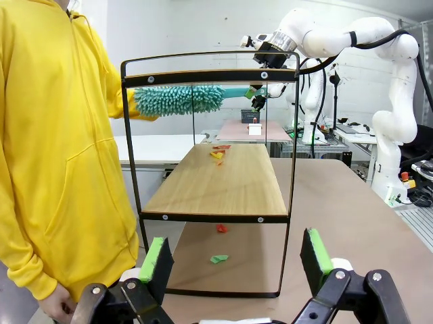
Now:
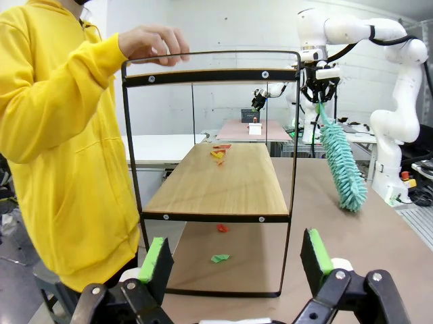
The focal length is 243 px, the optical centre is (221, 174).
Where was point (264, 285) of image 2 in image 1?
[263, 286]
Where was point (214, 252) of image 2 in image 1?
[213, 253]
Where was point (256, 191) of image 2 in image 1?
[255, 191]
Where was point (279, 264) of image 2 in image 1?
[278, 264]
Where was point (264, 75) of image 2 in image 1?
[263, 76]
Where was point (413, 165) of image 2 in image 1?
[413, 166]
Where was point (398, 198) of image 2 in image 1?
[397, 199]
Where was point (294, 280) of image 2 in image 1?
[294, 280]
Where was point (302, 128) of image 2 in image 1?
[302, 129]
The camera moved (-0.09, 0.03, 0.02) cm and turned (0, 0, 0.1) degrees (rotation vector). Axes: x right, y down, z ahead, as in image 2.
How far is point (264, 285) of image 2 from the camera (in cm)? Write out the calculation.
In image 1: (263, 286)
Lens distortion: too large to triangulate
Depth ≈ 39.0 cm
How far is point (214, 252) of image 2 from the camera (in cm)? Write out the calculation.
In image 1: (213, 253)
Lens distortion: small
Corrected for the turn = (213, 253) rotated by (0, 0, -0.1) degrees = (213, 253)
Parallax in x = 213 − 214 = -1 px, too small to triangulate
Depth ≈ 48.3 cm
